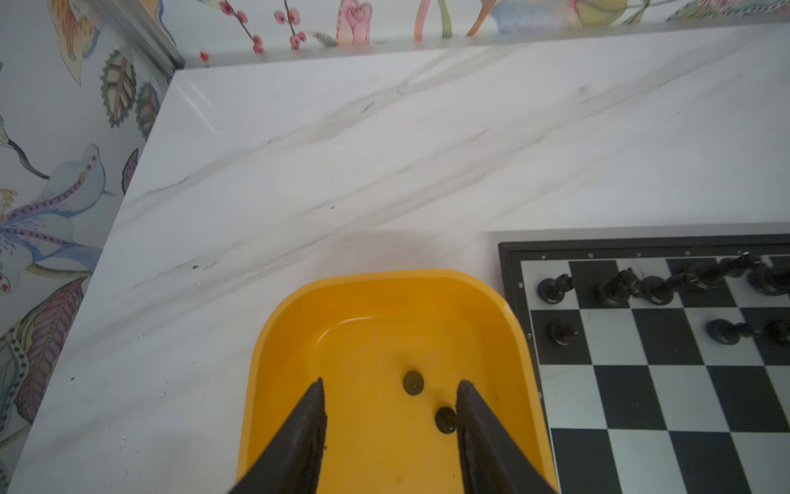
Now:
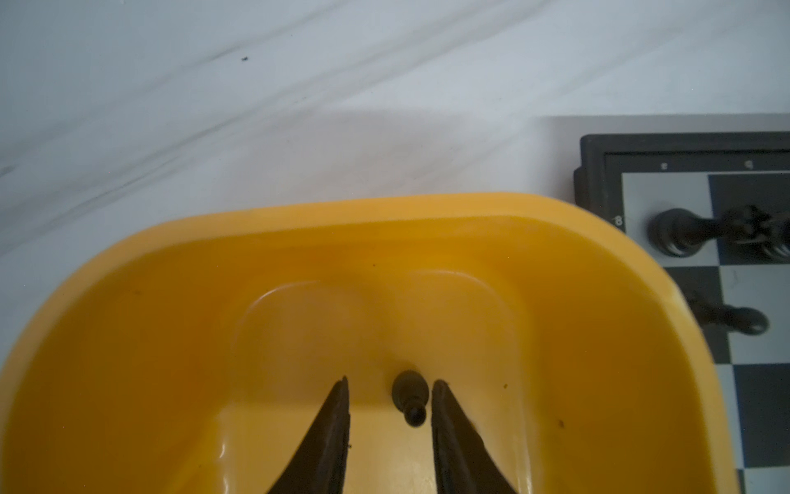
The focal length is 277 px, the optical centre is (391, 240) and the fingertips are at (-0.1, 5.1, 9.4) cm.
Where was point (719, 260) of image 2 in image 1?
[579, 306]
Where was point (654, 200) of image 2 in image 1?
[539, 274]
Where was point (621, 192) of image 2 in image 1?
[521, 270]
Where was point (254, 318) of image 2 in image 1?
[334, 337]
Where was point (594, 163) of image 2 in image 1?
[504, 256]
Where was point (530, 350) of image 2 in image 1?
[481, 357]
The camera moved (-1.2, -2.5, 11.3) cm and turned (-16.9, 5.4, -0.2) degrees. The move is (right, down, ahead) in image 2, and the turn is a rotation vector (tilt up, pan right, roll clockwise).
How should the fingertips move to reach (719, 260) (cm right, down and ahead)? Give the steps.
Match in image 1: (579, 306)
Lens distortion: small
Without the rotation = (579, 306) rotated by (16.9, -5.4, 0.2) degrees = (539, 222)
Parallax in x = 539 - 719 = -180 px
Pixels from centre = 539 - 391 = 148 px
Depth = (focal length * move right - pixels from centre * move ahead) / parallax = (277 * (-1.2) - 148 * 11.3) / (-180) = (-332.4 - 1672.4) / (-180) = -2004.8 / (-180) = 11.1 cm
Right of the camera = (x - centre x) * depth / focal length = (719 - 391) * 11.1 / 277 = 13.1 cm
Down from the camera = (y - centre y) * depth / focal length = (260 - 240) * 11.1 / 277 = 0.8 cm
Offset = (right, down, depth) - fingertips = (13.1, 0.8, 11.1) - (-0.1, 5.1, 9.4) = (13.2, -4.3, 1.7) cm
Between the fingers? no
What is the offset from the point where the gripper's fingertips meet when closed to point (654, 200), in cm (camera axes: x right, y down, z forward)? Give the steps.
Match in image 1: (539, 274)
Lens distortion: small
Without the rotation = (539, 274) rotated by (16.9, -5.4, 0.2) degrees = (508, 192)
Parallax in x = 508 - 654 = -146 px
Pixels from centre = 508 - 391 = 117 px
Depth = (focal length * move right - pixels from centre * move ahead) / parallax = (277 * (-1.2) - 117 * 11.3) / (-146) = (-332.4 - 1322.1) / (-146) = -1654.5 / (-146) = 11.3 cm
Right of the camera = (x - centre x) * depth / focal length = (654 - 391) * 11.3 / 277 = 10.7 cm
Down from the camera = (y - centre y) * depth / focal length = (200 - 240) * 11.3 / 277 = -1.6 cm
Offset = (right, down, depth) - fingertips = (10.7, -1.6, 11.3) - (-0.1, 5.1, 9.4) = (10.8, -6.7, 1.9) cm
Between the fingers? no
